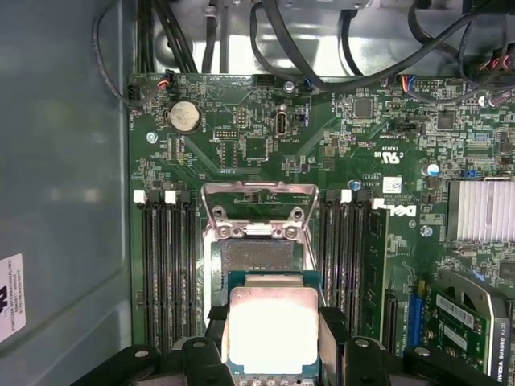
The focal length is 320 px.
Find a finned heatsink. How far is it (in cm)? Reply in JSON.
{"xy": [481, 205], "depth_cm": 21.6}
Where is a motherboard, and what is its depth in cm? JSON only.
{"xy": [387, 177], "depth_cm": 22.5}
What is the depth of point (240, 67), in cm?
23.2
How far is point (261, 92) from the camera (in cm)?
22.1
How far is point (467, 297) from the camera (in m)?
0.179
